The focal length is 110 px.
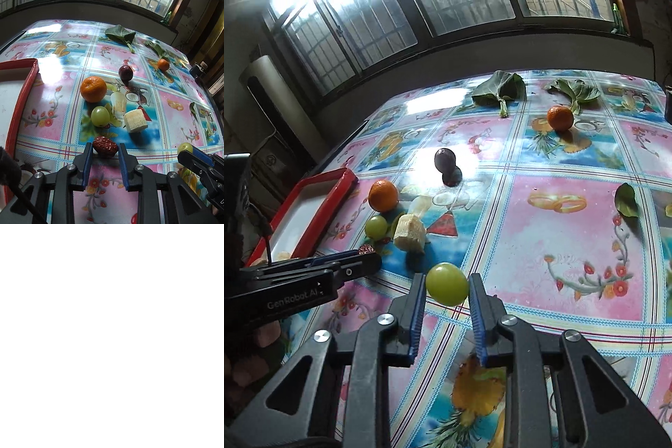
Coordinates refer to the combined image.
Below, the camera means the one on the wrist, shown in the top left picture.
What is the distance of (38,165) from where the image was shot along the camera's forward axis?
9.6cm

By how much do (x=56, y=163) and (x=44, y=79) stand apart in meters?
0.138

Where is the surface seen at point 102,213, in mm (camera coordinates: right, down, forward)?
(-8, 114, 87)

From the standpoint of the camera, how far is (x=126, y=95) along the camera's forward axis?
0.611 ft

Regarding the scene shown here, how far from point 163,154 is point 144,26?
129.8 cm

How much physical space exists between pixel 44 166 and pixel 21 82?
0.486 feet

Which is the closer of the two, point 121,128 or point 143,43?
point 121,128

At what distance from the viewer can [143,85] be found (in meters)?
0.214

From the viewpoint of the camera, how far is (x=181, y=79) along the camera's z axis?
0.308 meters

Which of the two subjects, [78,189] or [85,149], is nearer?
[78,189]

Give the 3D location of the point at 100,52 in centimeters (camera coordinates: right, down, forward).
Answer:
(-2.7, -14.8, 24.5)

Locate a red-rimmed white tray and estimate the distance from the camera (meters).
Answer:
(22, 96), 0.103 meters

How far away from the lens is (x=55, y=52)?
21.0 centimetres

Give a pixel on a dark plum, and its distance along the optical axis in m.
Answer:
(125,73), 0.189 m

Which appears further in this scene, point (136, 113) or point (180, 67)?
point (180, 67)

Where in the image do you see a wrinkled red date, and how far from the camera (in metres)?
[105, 146], 0.112 metres

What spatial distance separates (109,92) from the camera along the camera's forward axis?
0.181m

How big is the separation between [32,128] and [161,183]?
0.152 metres

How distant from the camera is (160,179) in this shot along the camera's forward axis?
6.5 centimetres

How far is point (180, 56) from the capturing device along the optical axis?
426 mm

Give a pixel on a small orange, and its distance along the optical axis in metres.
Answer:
(163, 65), 0.267 metres

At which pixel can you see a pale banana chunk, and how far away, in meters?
(135,121), 0.136 meters
